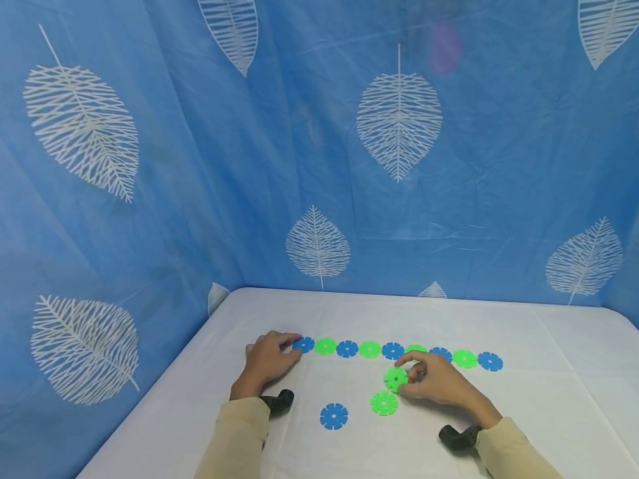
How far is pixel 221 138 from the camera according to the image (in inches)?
26.86

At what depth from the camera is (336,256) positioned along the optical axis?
79.5 centimetres

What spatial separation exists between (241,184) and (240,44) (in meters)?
0.298

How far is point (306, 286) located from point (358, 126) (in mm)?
478

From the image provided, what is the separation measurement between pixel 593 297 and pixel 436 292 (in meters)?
0.367

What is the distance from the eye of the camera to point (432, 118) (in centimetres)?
58.8

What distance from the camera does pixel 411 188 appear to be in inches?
26.46

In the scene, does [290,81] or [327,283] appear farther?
[327,283]

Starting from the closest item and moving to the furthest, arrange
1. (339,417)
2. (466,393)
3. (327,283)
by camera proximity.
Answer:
1. (466,393)
2. (339,417)
3. (327,283)

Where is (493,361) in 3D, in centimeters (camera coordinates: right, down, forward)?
(34.9, 27.3, 59.2)

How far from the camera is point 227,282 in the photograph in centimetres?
87.7

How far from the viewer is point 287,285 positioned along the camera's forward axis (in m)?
0.877

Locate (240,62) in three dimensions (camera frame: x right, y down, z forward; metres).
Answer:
(-0.147, -0.374, 0.612)

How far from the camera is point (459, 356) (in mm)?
617

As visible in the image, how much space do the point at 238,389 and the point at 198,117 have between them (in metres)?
0.582

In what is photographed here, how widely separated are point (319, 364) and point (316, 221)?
0.352m

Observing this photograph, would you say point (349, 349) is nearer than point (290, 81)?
No

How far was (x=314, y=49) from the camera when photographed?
56.0 cm

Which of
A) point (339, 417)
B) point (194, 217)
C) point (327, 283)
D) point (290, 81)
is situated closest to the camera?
point (339, 417)

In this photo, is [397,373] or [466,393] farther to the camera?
[397,373]

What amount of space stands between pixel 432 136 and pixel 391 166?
4.10 inches

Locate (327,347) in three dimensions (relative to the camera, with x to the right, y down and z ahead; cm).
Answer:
(1.8, 26.3, 68.1)

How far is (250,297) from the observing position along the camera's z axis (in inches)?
34.62
